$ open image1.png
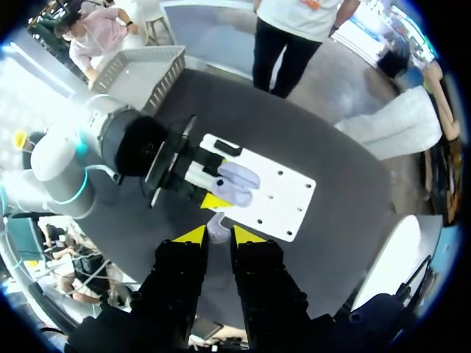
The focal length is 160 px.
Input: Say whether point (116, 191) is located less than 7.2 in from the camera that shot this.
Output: no
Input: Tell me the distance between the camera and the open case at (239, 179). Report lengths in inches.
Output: I'd say 6.5 in.
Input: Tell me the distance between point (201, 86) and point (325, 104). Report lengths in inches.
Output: About 48.8 in, straight-line.
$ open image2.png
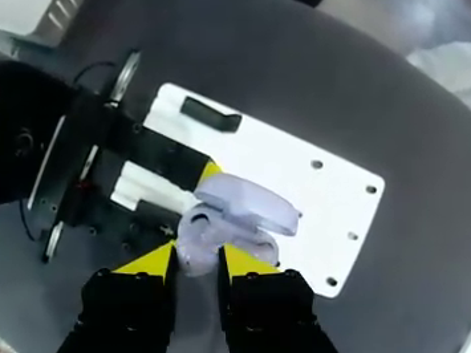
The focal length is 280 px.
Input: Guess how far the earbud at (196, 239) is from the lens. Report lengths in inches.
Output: Looks like 4.5 in.
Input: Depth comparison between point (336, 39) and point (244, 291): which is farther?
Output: Point (336, 39) is further away.
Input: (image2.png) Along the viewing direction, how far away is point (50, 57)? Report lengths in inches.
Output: It's 11.5 in away.
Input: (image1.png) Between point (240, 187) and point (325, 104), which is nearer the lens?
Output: That would be point (240, 187).
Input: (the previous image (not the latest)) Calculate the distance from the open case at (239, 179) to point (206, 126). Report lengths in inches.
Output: My estimate is 9.7 in.
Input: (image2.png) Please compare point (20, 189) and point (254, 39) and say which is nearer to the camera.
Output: Point (20, 189).
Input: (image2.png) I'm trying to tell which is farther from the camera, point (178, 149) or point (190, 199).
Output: Point (190, 199), it's more distant.
